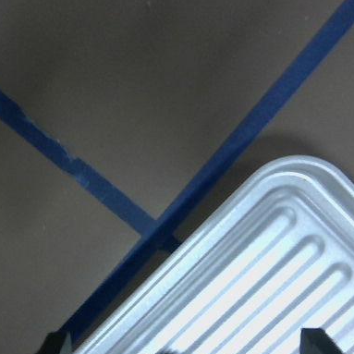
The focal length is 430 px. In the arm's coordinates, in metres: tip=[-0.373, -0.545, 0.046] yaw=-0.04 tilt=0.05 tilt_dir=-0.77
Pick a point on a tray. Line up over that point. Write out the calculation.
Tray: pixel (297, 246)
Spot straight below the gripper: (173, 300)
Offset right in the image ~ 0.059 m
Offset up in the image ~ 0.025 m
Image right, in the arm's axes = (cos(yaw), sin(yaw)) = (cos(-0.04), sin(-0.04)) = (0.999, -0.040)
Image up, in the arm's axes = (-sin(yaw), cos(yaw)) = (0.040, 0.999)
Move = offset right * image right + offset up * image up = 0.059 * (0.999, -0.040) + 0.025 * (0.040, 0.999) = (0.060, 0.023) m
Target = tip + move = (-0.373, -0.545) + (0.060, 0.023) = (-0.313, -0.522) m
Length of the move = sqrt(0.060**2 + 0.023**2) = 0.064 m
Lined up to begin with (within 0.02 m)? 0.064 >= 0.02, so no
